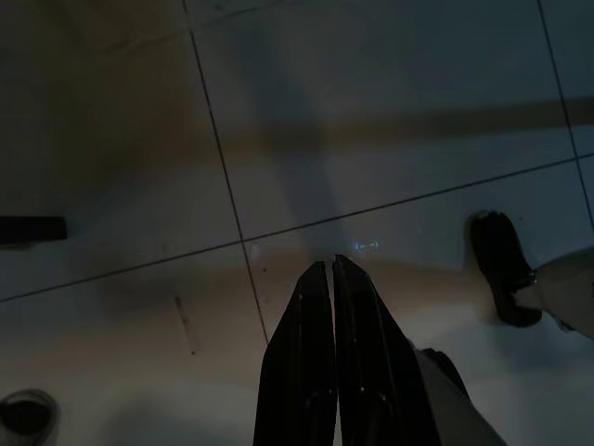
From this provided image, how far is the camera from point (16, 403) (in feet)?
2.198

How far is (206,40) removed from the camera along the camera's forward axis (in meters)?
0.654

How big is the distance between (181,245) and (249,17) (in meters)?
0.418

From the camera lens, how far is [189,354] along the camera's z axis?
66.2cm

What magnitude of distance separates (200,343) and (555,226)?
2.120 feet

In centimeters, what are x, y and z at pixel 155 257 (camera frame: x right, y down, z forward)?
(-26.3, 6.6, 66.4)

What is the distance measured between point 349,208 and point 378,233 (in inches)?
2.57

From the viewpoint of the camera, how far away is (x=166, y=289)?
662 mm

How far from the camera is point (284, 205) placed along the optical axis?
0.646 m

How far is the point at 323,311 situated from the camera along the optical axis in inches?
3.31

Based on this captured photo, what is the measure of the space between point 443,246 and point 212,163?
0.424 metres

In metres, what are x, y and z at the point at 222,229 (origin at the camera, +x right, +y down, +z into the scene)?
(-0.141, 0.016, 0.654)

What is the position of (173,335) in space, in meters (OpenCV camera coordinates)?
(-0.232, 0.205, 0.663)

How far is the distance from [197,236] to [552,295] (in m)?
0.533

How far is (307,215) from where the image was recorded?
64.5 centimetres

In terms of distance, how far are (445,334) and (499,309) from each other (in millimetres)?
99

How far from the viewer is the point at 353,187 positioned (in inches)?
25.17

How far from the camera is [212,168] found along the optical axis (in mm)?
654
